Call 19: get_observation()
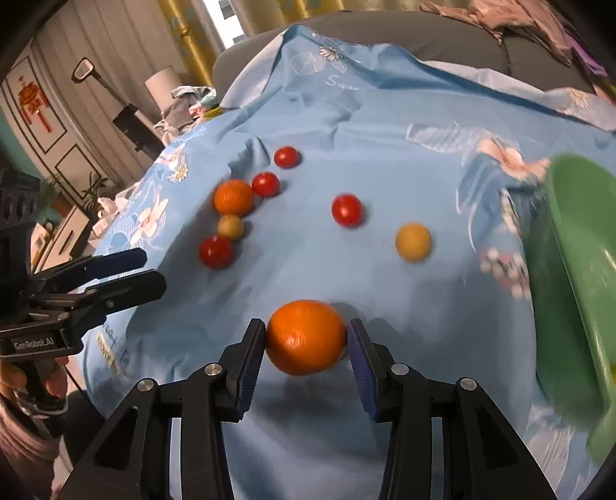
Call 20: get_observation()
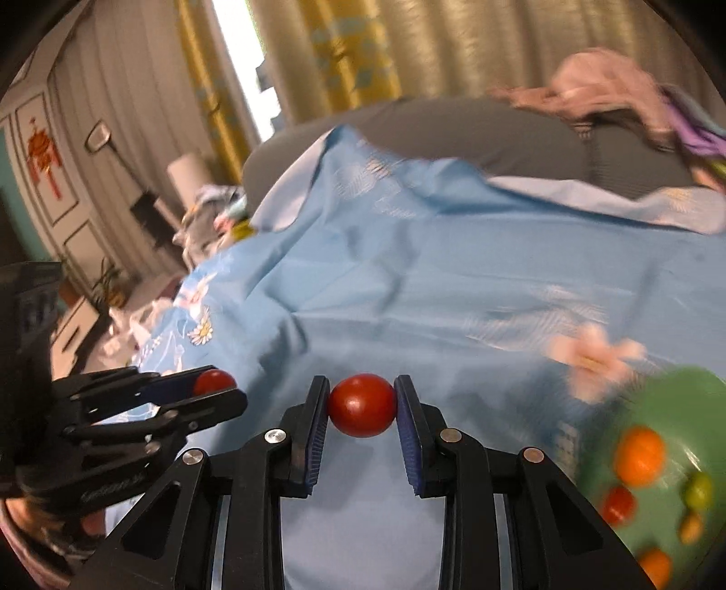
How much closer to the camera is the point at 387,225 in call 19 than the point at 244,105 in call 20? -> 55.1cm
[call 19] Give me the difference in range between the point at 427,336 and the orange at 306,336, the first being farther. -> 2.8cm
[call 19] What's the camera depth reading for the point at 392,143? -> 21.8cm
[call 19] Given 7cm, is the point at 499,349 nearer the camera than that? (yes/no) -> no
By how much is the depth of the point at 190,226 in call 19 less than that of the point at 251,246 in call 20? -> 30.6cm
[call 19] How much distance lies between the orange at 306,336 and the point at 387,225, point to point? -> 12.4cm
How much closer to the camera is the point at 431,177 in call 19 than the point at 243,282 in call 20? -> 22.0cm
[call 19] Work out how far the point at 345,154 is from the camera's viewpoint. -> 24.5cm
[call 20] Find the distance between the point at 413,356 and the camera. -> 26.0cm
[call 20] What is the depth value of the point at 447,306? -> 26.7cm
